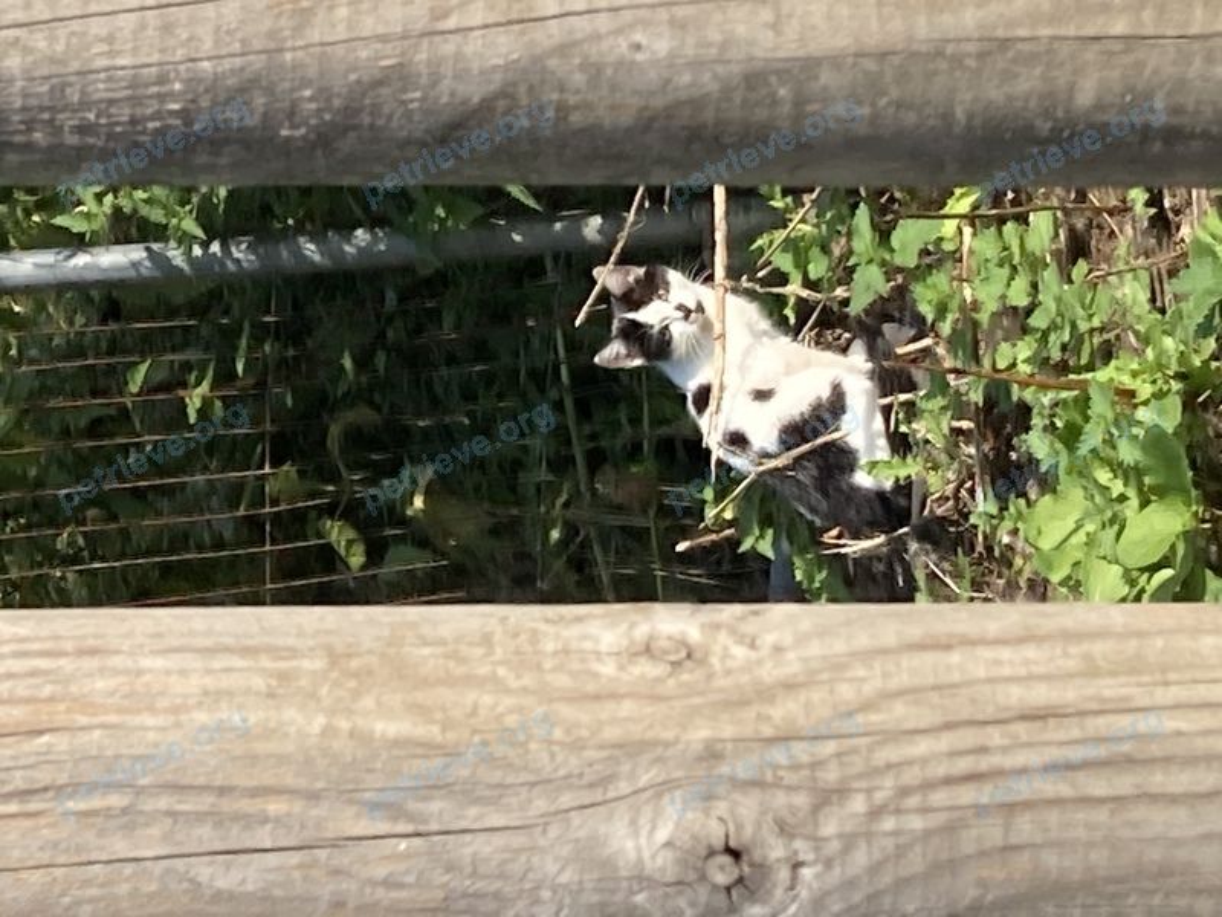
Prompt: Please tell me the depth of point (614, 725) as seen from the camera. Give it in m. Just the number.
Response: 1.01

Prompt: Along the viewing direction, how far away is the white and black cat @ (769, 405)? Give it in m. Just the number.
Response: 1.93

Prompt: Camera distance of the dry stick @ (717, 326)? Give it in m. Just the number.
Response: 1.91

Prompt: Say how far point (614, 725) is from the white and black cat @ (769, 405). Give it in m. Just the number.
Response: 0.95

Prompt: Estimate the distance between the camera and point (539, 155). Give it in m. Just the number.
Response: 1.02

Prompt: Please tell me the depth of point (813, 43) as seen from the camera. Give it in m. Just the number.
Response: 1.00

Prompt: Depth of point (688, 301) from the viewer? Give it in m. Just the number.
Response: 2.04

Prompt: Length of the straight line joining the dry stick @ (717, 326) and point (813, 43)? Give it in m. Just the number.
Response: 0.91

